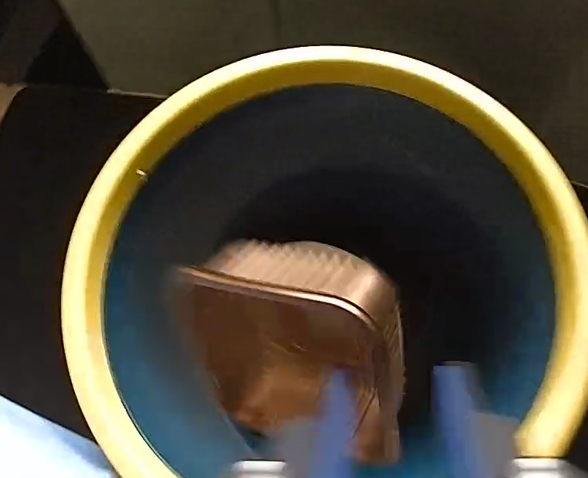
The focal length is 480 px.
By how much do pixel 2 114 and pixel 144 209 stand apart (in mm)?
1130

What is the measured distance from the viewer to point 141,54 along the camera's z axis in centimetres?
83.2

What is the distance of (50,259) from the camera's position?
2.986ft

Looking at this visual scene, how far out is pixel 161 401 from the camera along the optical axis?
214 mm

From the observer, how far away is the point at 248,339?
0.131 m

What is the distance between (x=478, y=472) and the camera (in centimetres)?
7.2

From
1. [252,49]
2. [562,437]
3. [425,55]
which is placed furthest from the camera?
[252,49]

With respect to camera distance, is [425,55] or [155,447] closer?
[155,447]

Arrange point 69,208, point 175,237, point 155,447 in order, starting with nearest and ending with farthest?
point 155,447 → point 175,237 → point 69,208

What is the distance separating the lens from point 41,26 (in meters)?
0.792

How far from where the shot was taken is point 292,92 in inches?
9.43

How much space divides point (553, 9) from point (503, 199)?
0.407m

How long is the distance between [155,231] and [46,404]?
770mm

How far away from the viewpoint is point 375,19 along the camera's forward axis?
0.601 meters

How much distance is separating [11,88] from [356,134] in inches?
47.48

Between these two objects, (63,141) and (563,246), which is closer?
(563,246)

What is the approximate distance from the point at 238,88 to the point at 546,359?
0.190m

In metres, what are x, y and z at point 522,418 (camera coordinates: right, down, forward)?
(0.094, 0.076, 0.176)

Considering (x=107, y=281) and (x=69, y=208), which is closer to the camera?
(x=107, y=281)

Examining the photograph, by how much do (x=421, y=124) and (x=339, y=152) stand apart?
51mm

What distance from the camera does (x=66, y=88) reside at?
103.4cm

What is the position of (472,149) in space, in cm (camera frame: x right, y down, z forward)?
(8.9, -4.6, 22.8)

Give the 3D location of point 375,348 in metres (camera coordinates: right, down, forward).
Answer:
(0.021, 0.028, 0.120)
